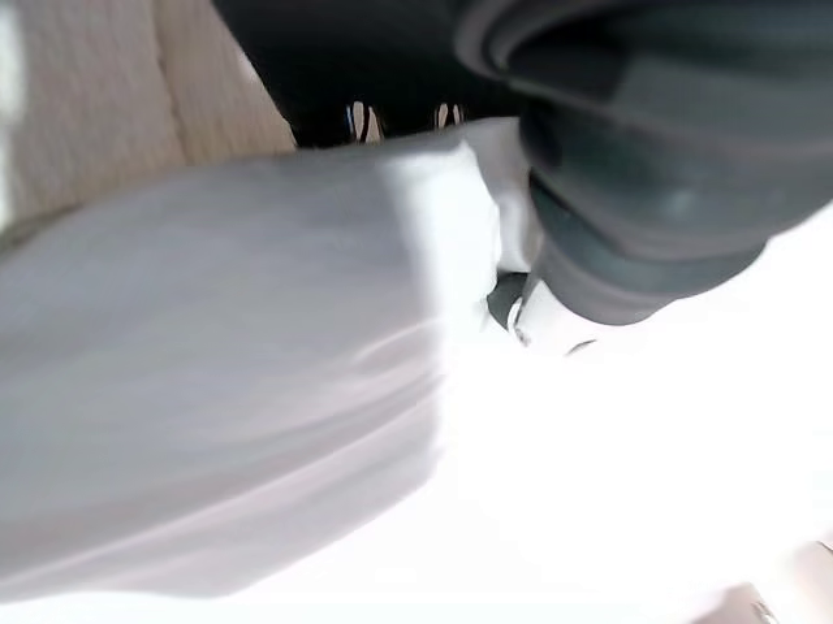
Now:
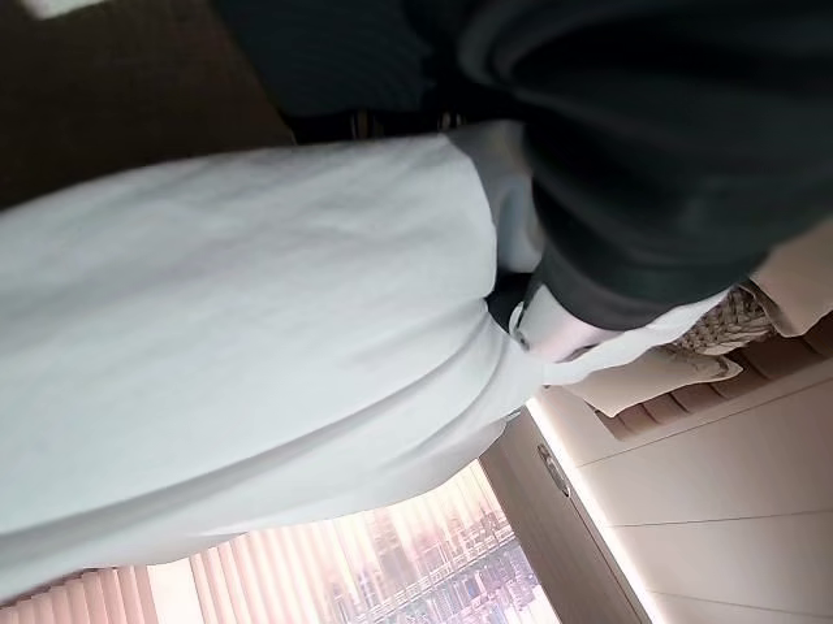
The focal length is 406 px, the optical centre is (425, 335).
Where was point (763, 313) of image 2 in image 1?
out of view
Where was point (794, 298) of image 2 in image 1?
out of view
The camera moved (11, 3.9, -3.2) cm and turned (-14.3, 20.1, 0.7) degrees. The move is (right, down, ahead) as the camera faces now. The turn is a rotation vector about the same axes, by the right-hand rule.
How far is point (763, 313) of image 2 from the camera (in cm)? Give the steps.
In image 1: out of view, so can't triangulate
Depth ~ 101.9 cm
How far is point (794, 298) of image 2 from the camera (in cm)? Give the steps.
In image 1: out of view, so can't triangulate
Depth ~ 95.8 cm
